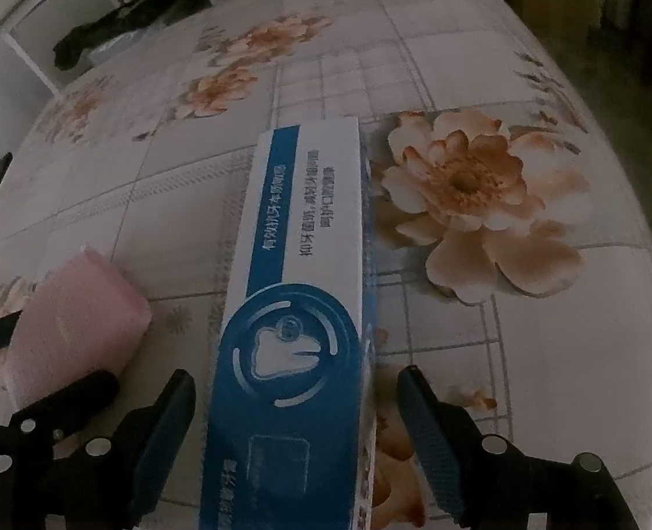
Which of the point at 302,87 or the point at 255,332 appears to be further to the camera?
the point at 302,87

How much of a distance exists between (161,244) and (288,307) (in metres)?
0.128

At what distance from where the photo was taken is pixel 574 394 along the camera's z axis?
0.117 meters

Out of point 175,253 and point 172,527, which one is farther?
point 175,253

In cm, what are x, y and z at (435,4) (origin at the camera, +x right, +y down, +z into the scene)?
(11.8, -26.5, 28.0)

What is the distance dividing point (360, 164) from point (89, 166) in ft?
0.926

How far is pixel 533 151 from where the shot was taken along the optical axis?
0.174 metres

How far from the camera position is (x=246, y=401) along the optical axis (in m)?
0.100

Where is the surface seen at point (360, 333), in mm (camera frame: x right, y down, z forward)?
(11, 21, 108)

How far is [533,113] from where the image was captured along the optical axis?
7.37 inches

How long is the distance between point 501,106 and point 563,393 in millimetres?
172

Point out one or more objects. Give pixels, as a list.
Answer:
- pink sponge (80, 312)

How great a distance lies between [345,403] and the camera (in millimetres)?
97

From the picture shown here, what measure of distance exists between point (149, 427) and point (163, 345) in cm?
10.2

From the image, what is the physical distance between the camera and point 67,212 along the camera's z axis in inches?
10.13

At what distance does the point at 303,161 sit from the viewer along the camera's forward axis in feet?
0.490

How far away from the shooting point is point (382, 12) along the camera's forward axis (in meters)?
0.285

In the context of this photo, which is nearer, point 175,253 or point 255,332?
point 255,332
